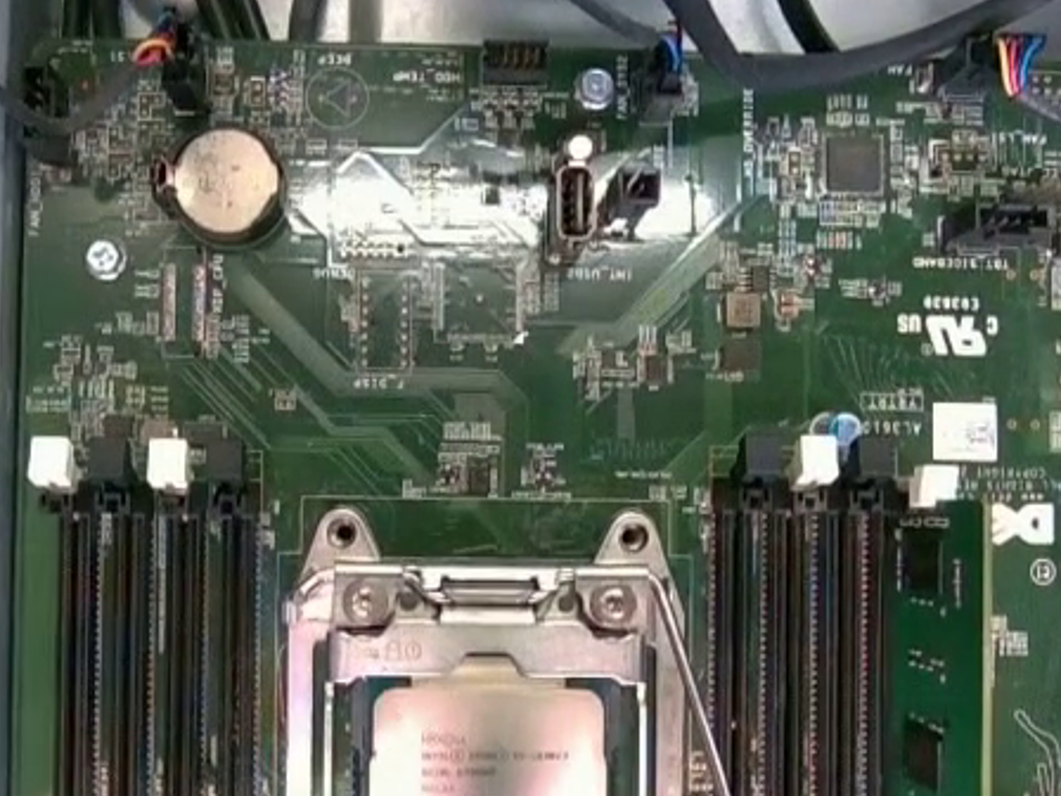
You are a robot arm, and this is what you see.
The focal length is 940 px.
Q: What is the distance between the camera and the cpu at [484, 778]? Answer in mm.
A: Around 174 millimetres.
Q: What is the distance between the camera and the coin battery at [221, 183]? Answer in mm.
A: Around 177 millimetres.
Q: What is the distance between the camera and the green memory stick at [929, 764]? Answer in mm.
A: Around 164 millimetres.
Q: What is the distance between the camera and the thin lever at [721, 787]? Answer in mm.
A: Around 181 millimetres.
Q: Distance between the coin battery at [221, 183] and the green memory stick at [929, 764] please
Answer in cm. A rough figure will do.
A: About 17 centimetres, straight-line.
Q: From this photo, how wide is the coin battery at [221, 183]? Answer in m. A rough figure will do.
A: 0.02 metres, roughly.
